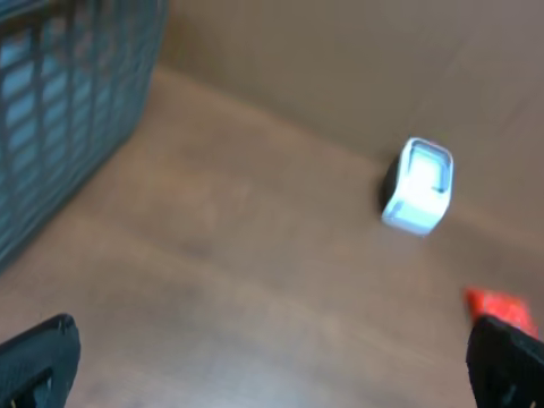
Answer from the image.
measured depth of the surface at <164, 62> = 27.8 in
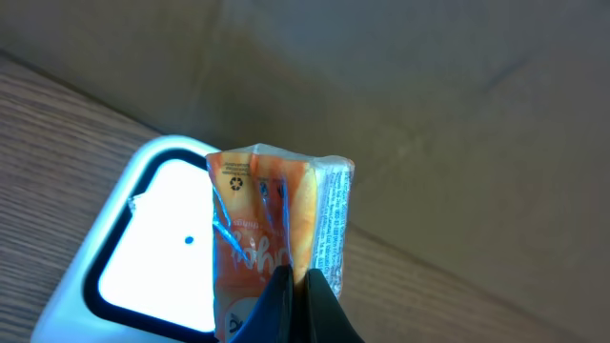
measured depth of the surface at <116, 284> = 5.5 in
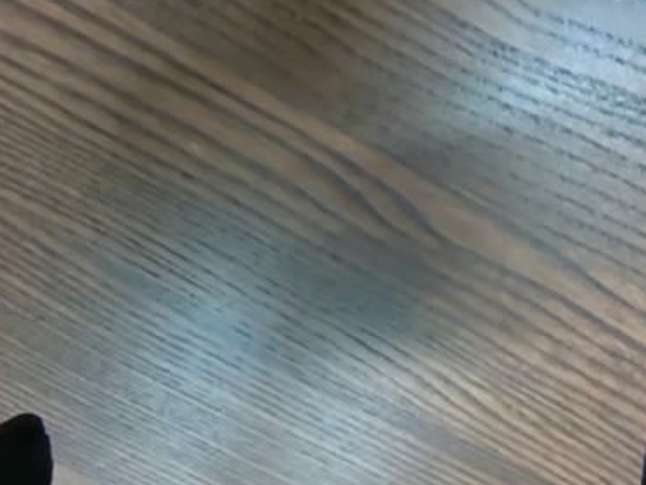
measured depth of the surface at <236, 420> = 7.7 in
